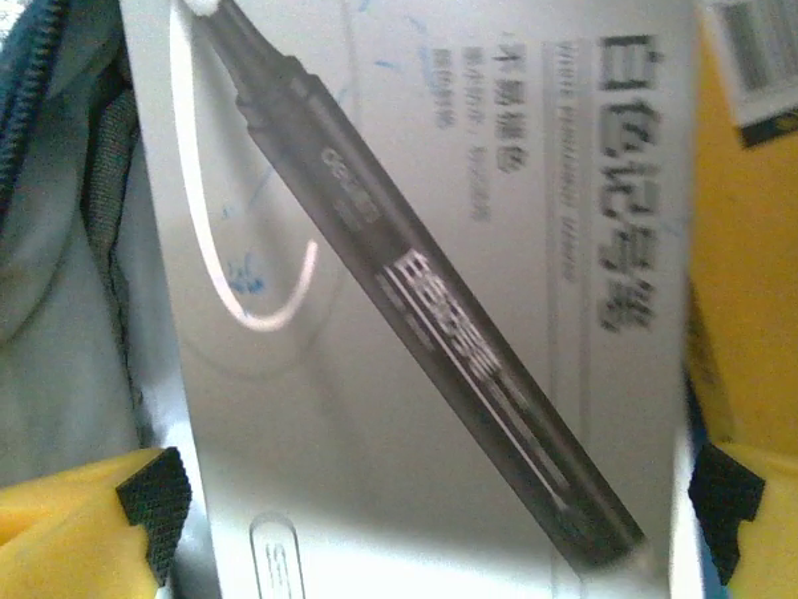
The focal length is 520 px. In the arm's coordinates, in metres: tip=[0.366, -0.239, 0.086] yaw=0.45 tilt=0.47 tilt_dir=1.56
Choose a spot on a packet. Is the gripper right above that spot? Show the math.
Packet: pixel (438, 227)
Going straight down, the gripper lands at: (439, 470)
Gap right in the picture ≈ -0.002 m
Gap up in the picture ≈ 0.043 m
Picture right, in the arm's axes = (cos(yaw), sin(yaw)) = (cos(0.45), sin(0.45)) = (0.900, 0.435)
Picture up, in the arm's axes = (-sin(yaw), cos(yaw)) = (-0.435, 0.900)
Move = gap right * picture right + gap up * picture up = -0.002 * (0.900, 0.435) + 0.043 * (-0.435, 0.900) = (-0.021, 0.038) m
New position = tip + move = (0.366, -0.239) + (-0.021, 0.038) = (0.345, -0.201) m
Distance to move = sqrt((-0.021)^2 + 0.038^2) = 0.043 m
Lined up (within 0.02 m)? 0.043 >= 0.02, so no
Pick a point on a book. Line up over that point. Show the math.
Book: pixel (784, 307)
Going straight down, the gripper lands at: (439, 470)
Gap right in the picture ≈ 0.076 m
Gap up in the picture ≈ 0.027 m
Picture right, in the arm's axes = (cos(yaw), sin(yaw)) = (cos(0.45), sin(0.45)) = (0.900, 0.435)
Picture up, in the arm's axes = (-sin(yaw), cos(yaw)) = (-0.435, 0.900)
Move = gap right * picture right + gap up * picture up = 0.076 * (0.900, 0.435) + 0.027 * (-0.435, 0.900) = (0.057, 0.057) m
New position = tip + move = (0.366, -0.239) + (0.057, 0.057) = (0.423, -0.182) m
Distance to move = sqrt(0.057^2 + 0.057^2) = 0.081 m
Lined up before the move (within 0.02 m)? 0.081 >= 0.02, so no
